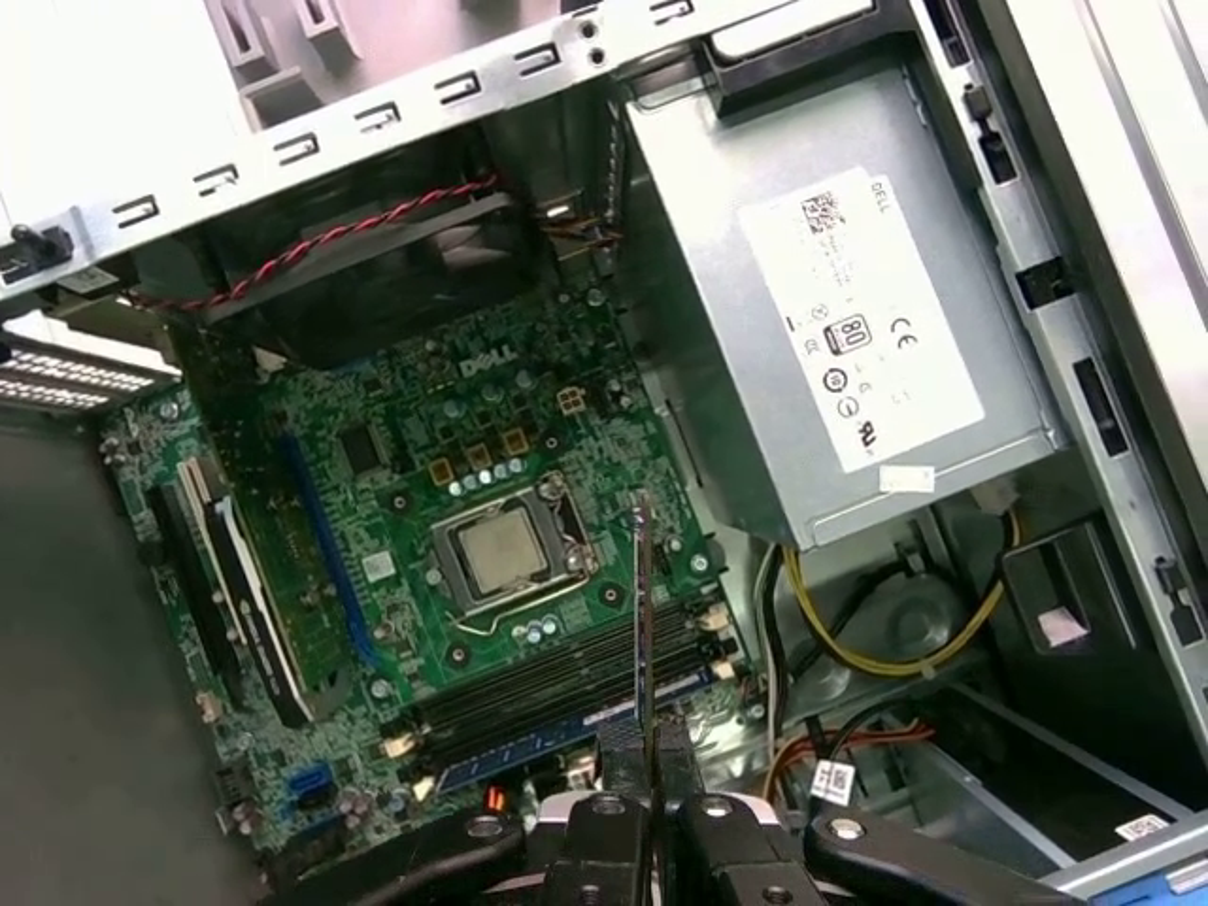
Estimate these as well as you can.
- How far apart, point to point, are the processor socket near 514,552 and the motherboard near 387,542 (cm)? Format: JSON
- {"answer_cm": 5.9}
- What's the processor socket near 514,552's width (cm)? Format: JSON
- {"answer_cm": 6.6}
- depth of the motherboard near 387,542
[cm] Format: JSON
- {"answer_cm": 34.4}
